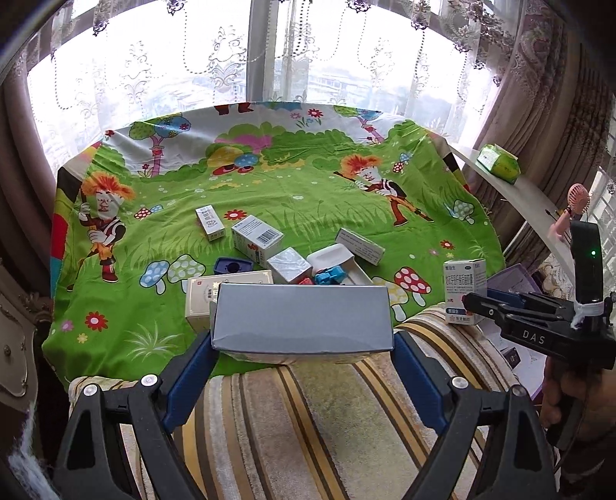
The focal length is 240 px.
<question>Compute the norm of the vector from pixel (x=459, y=200) to the wide grey box at (x=304, y=317).
A. 36.0 cm B. 53.7 cm C. 80.0 cm D. 119.2 cm</question>
<answer>B</answer>
<question>How far away does the wide grey box at (x=304, y=317) sit from the point where this was shot?
A. 7.0 cm B. 10.7 cm</question>
<answer>B</answer>
<question>Let me know the depth of the striped cushion at (x=308, y=415).
A. 15.0 cm B. 8.0 cm</question>
<answer>A</answer>
